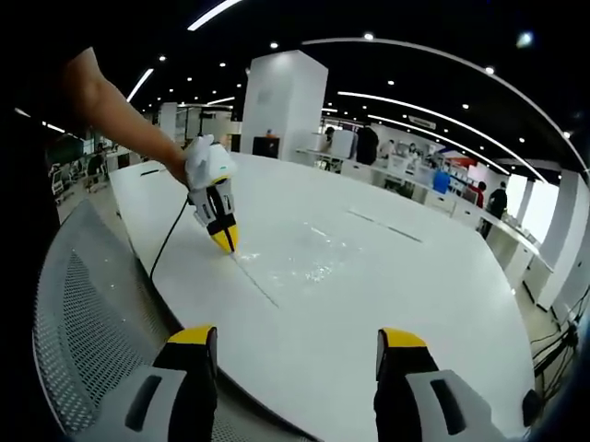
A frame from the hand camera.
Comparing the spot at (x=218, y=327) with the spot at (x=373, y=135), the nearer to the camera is the spot at (x=218, y=327).
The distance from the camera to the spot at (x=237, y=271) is 316 mm.
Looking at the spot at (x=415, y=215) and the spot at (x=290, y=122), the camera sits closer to the spot at (x=415, y=215).
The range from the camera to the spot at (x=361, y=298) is 297 mm.
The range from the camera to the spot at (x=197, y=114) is 4609 mm.
